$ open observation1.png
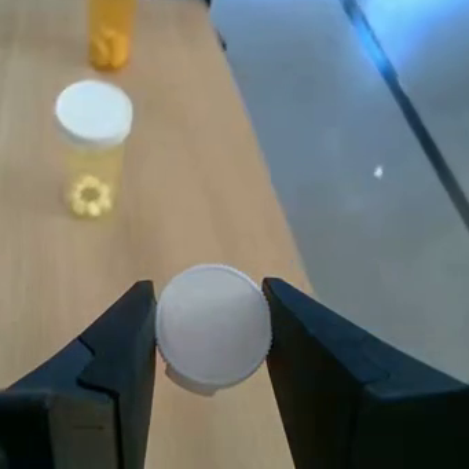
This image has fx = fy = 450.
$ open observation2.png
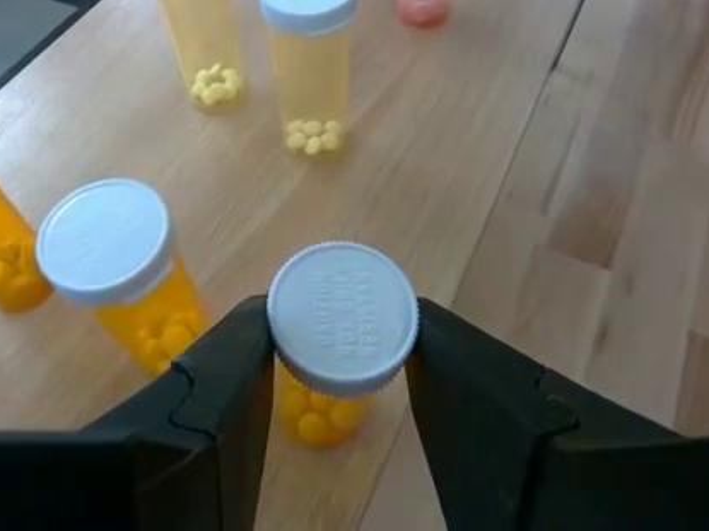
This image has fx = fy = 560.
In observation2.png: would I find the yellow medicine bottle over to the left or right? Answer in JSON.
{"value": "left"}
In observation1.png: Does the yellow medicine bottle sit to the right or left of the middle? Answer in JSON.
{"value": "left"}
